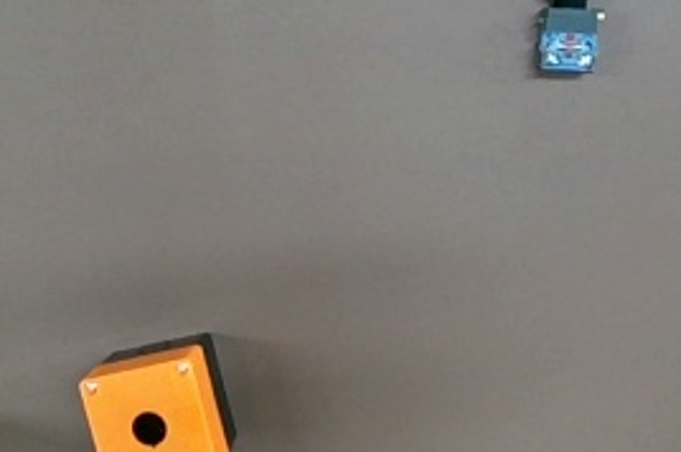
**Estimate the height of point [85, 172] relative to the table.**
approx. 0.000 metres

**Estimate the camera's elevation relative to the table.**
approx. 0.643 metres

